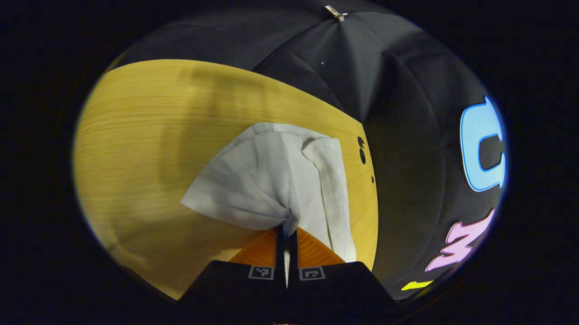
depth of the point at (304, 161)
=> approximately 0.188 m
The point at (218, 214) closer than 0.044 m to the lens? Answer yes or no.
=> no
Tell me the distance between the point at (278, 204) and the point at (258, 161).
=> approximately 0.054 m
Depth to the point at (278, 204), please.
=> approximately 0.145 m
Measure how far the point at (223, 216) and the point at (182, 205) are from each other.
=> approximately 0.037 m
